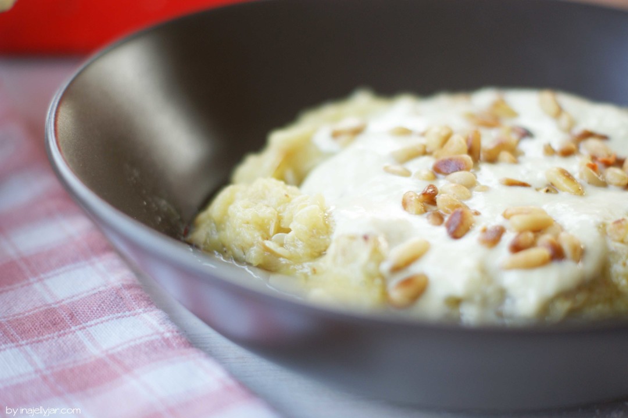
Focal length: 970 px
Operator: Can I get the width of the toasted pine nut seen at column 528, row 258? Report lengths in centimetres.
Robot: 0.5
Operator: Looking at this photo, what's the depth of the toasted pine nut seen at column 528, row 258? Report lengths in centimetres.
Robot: 24.3
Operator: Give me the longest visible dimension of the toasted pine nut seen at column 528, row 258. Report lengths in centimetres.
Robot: 1.2
